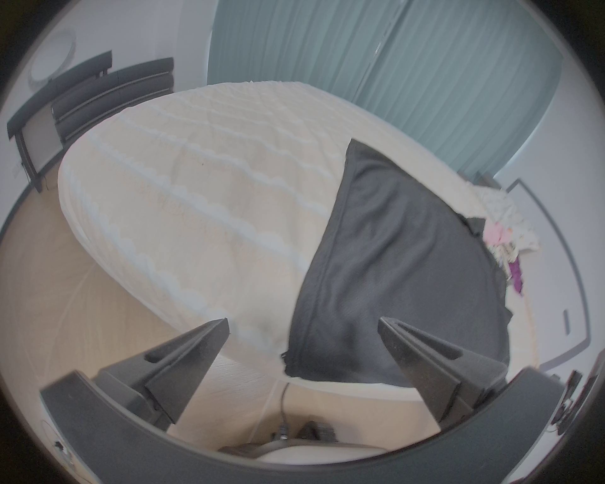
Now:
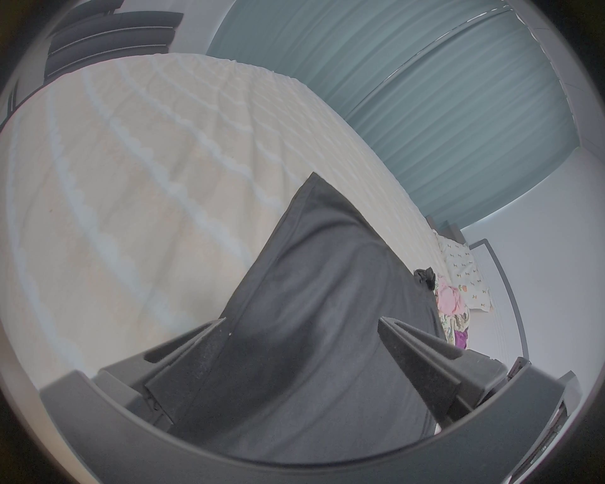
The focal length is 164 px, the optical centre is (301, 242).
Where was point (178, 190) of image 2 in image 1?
[285, 152]
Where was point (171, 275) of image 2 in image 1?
[302, 185]
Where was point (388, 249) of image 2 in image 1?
[423, 185]
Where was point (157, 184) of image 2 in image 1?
[272, 150]
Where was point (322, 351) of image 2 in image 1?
[398, 227]
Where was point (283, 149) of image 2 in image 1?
[325, 130]
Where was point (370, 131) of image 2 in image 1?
[378, 106]
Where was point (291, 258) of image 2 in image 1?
[360, 180]
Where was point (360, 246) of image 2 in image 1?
[399, 180]
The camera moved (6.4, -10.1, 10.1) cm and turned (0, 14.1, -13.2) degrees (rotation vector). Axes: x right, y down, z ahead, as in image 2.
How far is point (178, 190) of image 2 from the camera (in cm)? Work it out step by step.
Match in image 1: (285, 152)
Lens distortion: too large to triangulate
Estimated depth ≈ 12.5 cm
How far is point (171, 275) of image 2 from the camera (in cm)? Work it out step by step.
Match in image 1: (302, 185)
Lens distortion: too large to triangulate
Estimated depth ≈ 9.9 cm
